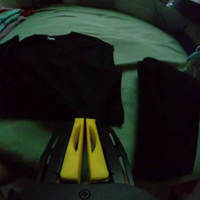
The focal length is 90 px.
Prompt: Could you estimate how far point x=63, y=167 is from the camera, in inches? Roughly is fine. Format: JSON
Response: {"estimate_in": 2}

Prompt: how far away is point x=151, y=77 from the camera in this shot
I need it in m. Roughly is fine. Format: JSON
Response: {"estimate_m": 0.25}

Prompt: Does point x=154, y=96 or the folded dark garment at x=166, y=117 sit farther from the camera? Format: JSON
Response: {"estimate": "point x=154, y=96"}

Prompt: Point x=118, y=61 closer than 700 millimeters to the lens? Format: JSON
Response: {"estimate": true}

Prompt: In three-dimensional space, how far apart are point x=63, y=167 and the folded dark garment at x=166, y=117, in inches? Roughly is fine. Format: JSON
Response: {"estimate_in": 9}

